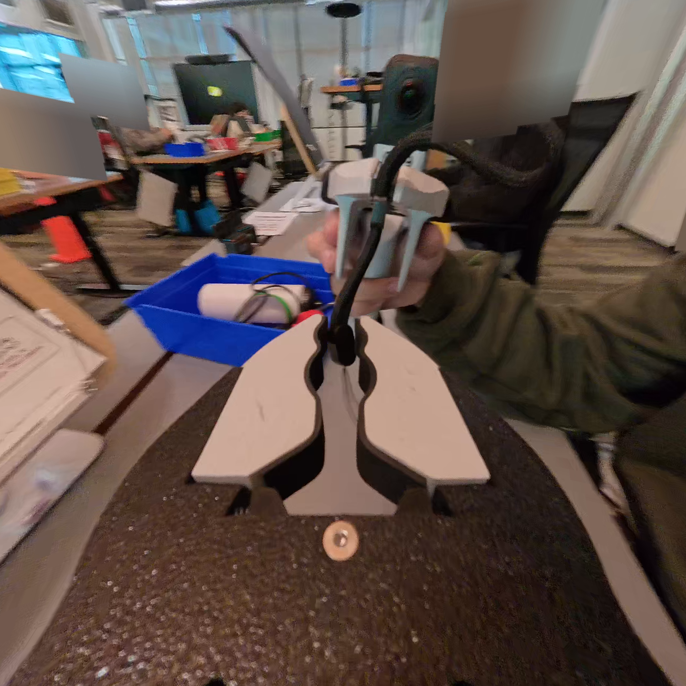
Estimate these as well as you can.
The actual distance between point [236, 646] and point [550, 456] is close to 39.7 centimetres.
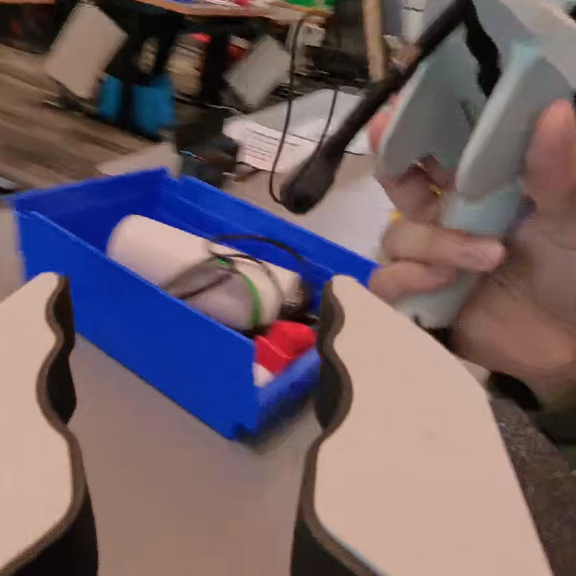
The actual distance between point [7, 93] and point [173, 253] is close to 370.3 centimetres.
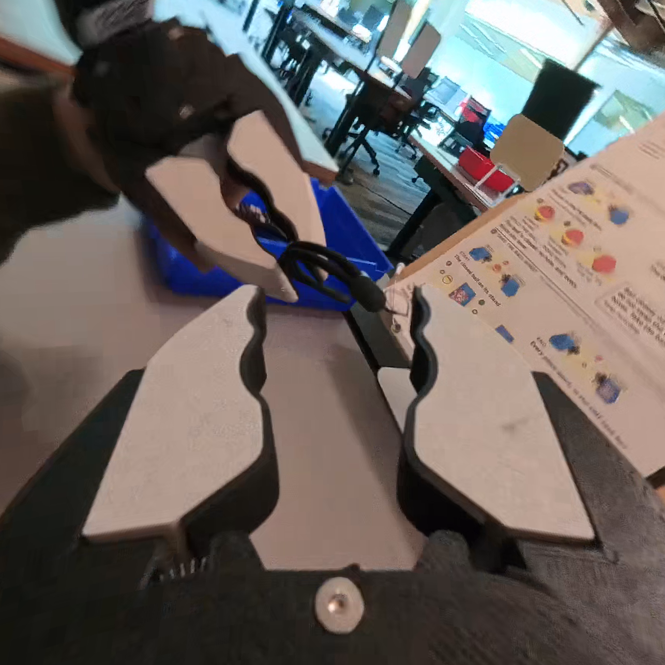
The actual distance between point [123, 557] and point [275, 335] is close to 45.8 centimetres.
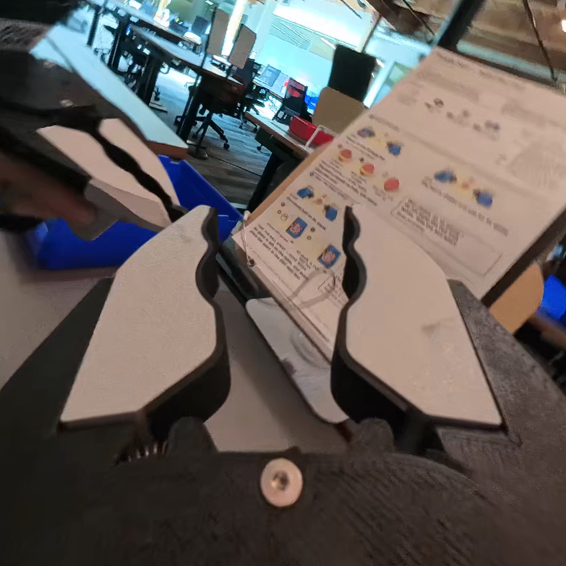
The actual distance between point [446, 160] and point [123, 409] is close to 48.3 centimetres.
